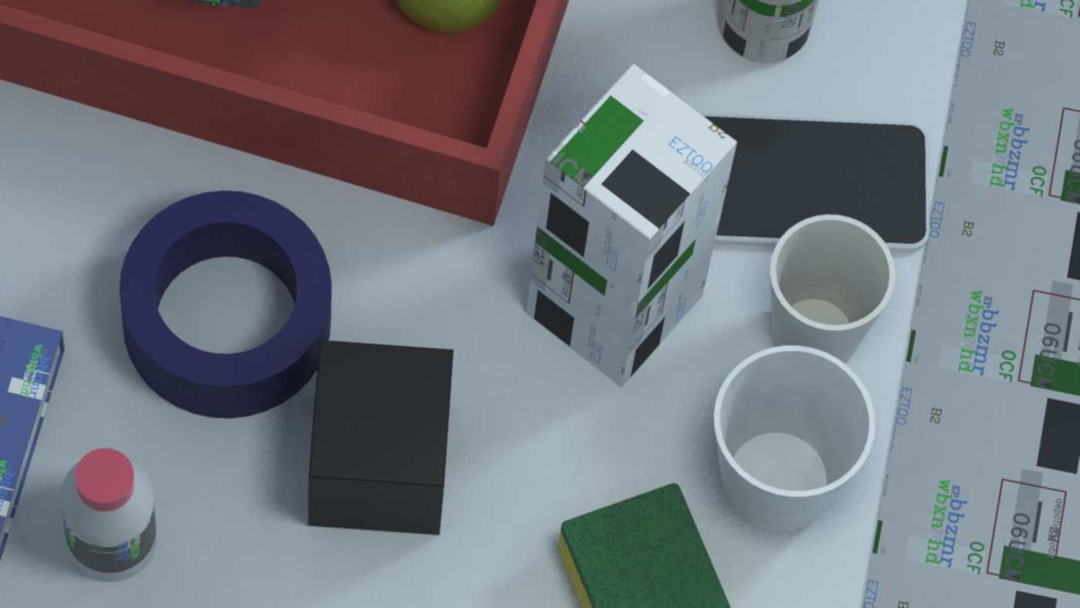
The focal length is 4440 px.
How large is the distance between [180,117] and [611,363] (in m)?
0.274

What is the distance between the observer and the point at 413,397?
7.588 feet

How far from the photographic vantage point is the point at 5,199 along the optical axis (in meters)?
2.427

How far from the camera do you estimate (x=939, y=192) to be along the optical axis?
3466mm

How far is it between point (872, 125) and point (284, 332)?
357 millimetres

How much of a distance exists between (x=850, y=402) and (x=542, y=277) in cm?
17.7

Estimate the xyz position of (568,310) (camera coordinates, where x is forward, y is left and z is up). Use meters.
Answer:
(2.369, -0.015, -0.004)

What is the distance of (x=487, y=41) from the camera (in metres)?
2.475

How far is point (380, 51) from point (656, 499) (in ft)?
1.031

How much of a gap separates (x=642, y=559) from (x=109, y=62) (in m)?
0.394

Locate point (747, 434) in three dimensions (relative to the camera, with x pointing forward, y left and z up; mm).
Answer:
(2384, -112, -70)

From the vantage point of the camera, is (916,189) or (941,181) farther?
(941,181)

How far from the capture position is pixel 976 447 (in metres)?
3.386

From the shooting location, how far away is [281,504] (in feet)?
7.769

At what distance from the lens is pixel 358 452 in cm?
230.0

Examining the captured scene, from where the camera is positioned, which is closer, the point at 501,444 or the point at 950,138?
the point at 501,444

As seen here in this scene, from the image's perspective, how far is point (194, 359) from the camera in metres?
2.345

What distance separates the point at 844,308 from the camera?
7.934 ft

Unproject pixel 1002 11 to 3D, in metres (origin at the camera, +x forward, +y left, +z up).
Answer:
(3.529, -0.368, 0.233)

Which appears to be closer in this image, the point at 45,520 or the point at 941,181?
the point at 45,520

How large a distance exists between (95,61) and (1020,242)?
1227 millimetres
